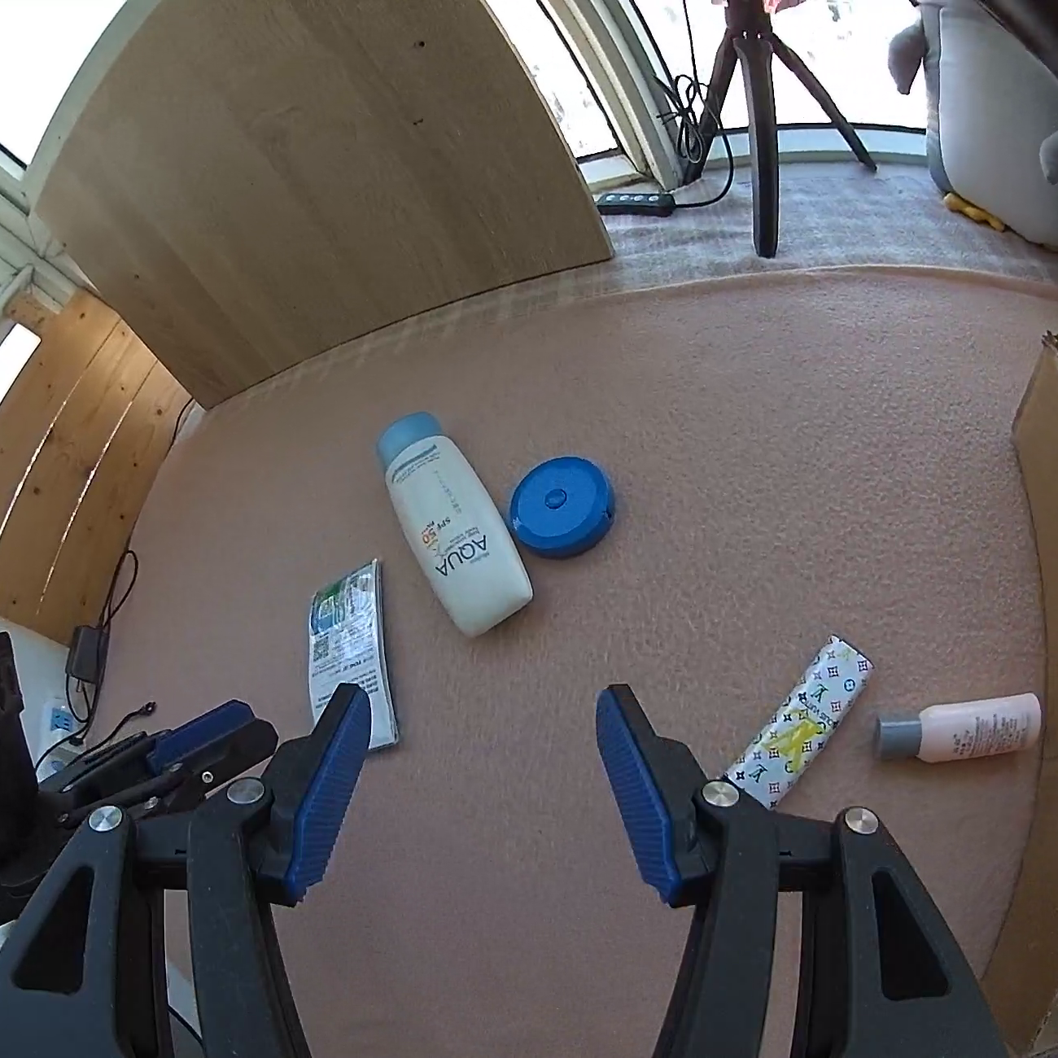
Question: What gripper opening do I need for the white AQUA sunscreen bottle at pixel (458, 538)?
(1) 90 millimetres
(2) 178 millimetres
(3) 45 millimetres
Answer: (3) 45 millimetres

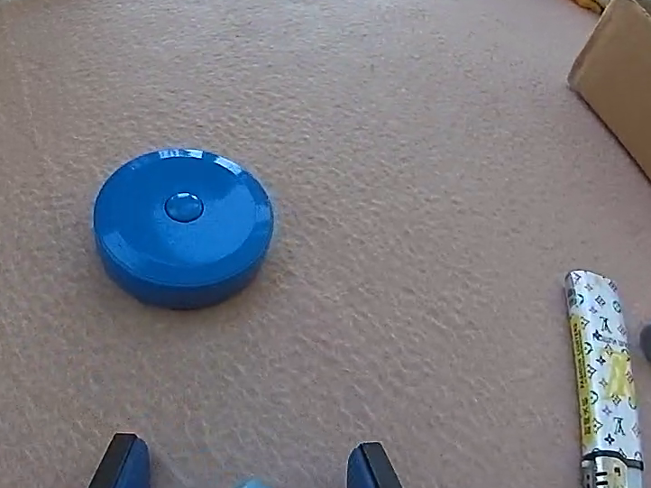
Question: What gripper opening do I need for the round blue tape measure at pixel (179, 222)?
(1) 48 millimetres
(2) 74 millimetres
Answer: (1) 48 millimetres

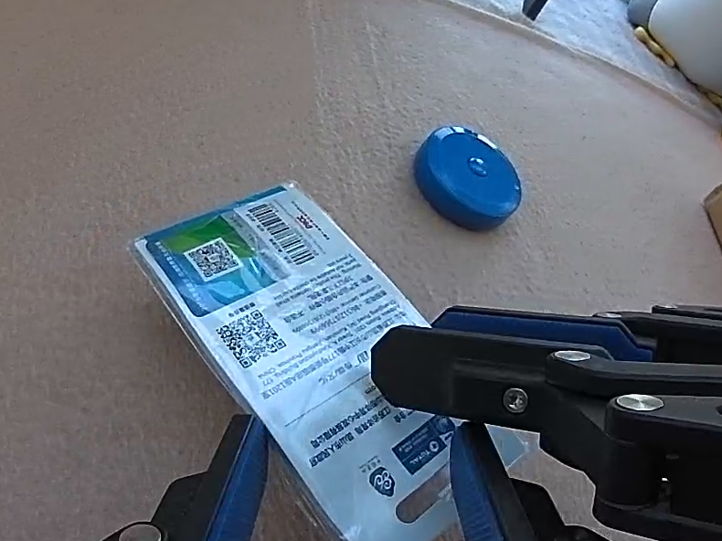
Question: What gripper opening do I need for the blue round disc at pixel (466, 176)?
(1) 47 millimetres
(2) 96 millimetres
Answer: (1) 47 millimetres

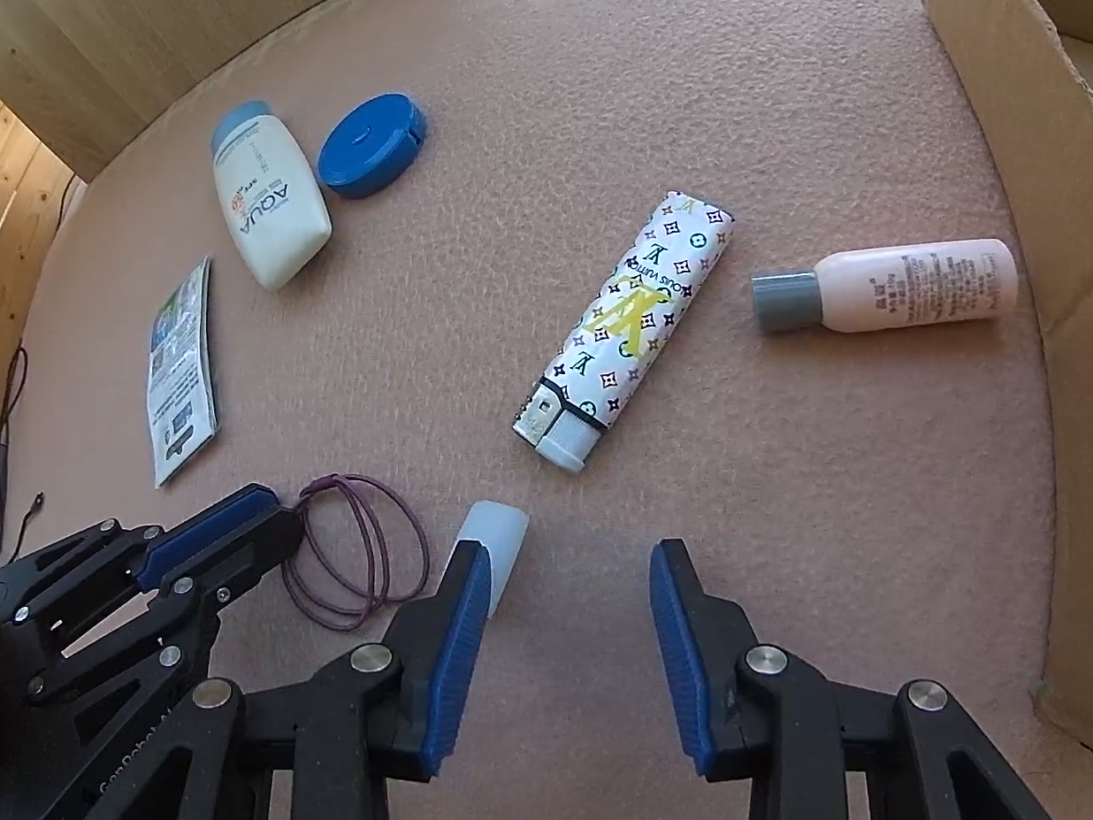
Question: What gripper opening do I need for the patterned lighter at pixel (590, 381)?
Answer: 21 millimetres

